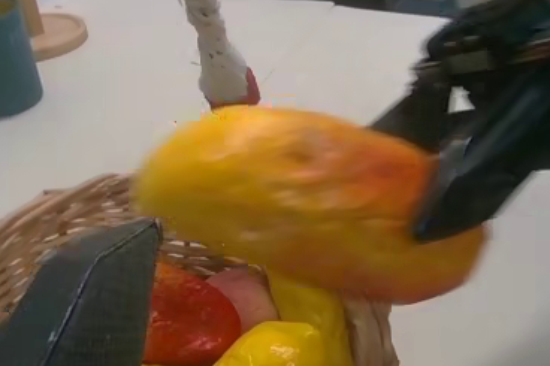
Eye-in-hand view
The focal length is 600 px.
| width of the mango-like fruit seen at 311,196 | 5 centimeters |
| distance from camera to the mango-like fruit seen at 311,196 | 15 centimeters |
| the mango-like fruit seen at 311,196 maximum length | 10 centimeters |
